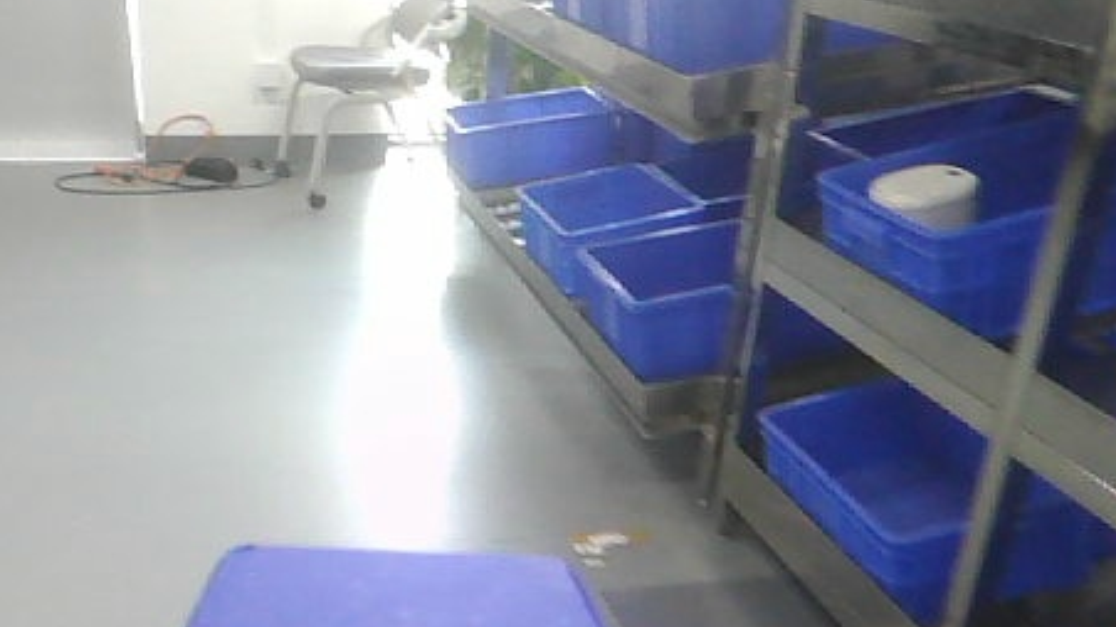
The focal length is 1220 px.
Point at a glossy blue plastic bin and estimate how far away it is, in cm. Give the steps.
Pixel: (561, 132)
Edge pixels: (449, 151), (614, 123)
Size in the image = √((614 − 449)² + (151 − 123)²) = 167 px
True size ≈ 44.3 cm
Distance from the camera = focal length × true size ÷ size in the image = 1220 × 44.3 ÷ 167 = 323.6 cm
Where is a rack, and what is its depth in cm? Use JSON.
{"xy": [1092, 33], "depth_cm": 120.5}
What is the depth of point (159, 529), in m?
2.105
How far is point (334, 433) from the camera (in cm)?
242.9
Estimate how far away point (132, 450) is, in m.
2.360
